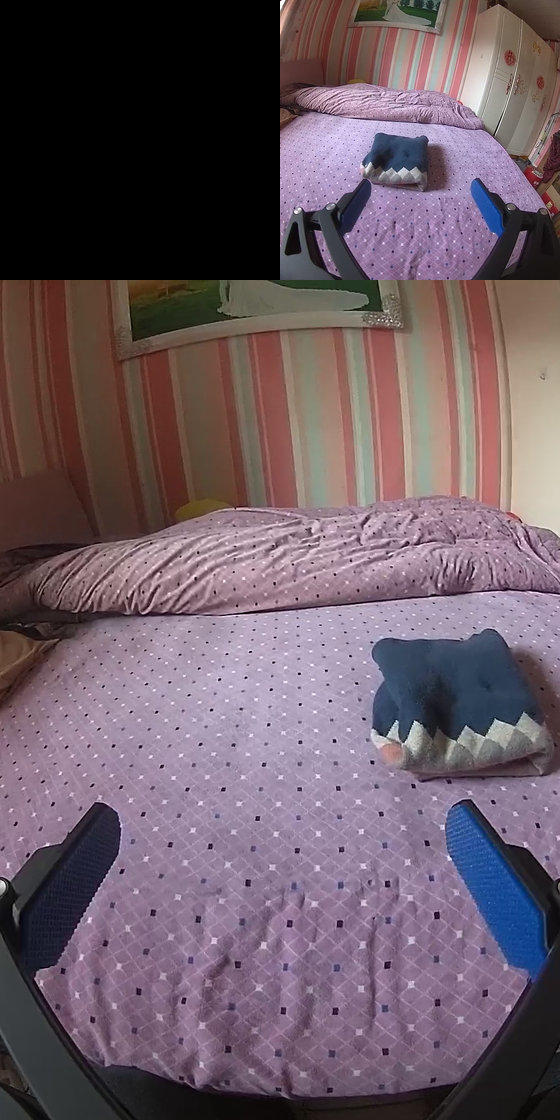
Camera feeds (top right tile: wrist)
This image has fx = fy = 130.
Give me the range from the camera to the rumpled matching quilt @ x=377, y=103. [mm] About 989 millimeters.
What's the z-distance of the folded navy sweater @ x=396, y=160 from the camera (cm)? Approximately 51.3 centimeters.
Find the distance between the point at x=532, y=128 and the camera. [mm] Its depth is about 1632 millimeters.
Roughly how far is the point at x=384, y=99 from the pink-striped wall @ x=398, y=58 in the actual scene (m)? The distance is about 0.946 meters.
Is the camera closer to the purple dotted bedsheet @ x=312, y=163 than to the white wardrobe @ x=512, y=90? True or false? True
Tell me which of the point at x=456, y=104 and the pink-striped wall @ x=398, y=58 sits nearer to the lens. The point at x=456, y=104.
